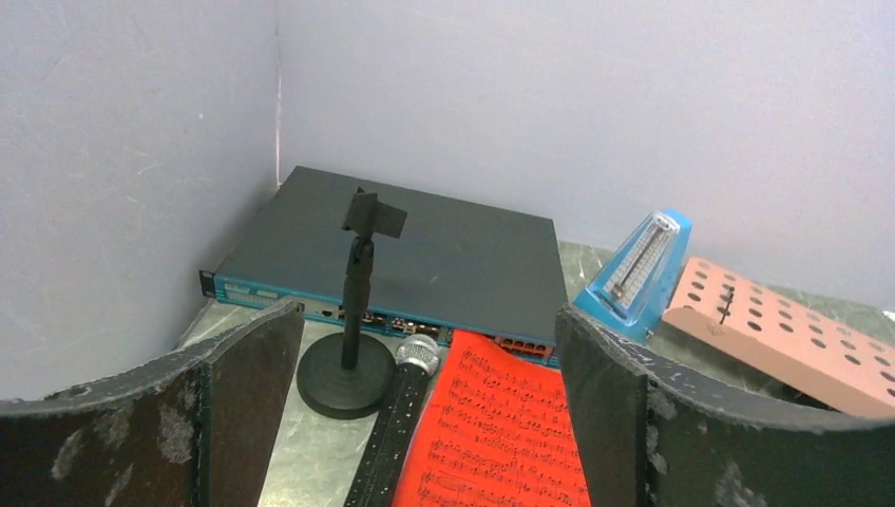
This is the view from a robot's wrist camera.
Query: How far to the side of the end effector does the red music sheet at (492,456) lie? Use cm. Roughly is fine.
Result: 5cm right
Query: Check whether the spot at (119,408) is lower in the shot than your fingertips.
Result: yes
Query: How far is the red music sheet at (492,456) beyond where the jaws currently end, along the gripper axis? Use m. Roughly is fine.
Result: 0.05m
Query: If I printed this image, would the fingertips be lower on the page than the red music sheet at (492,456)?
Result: no
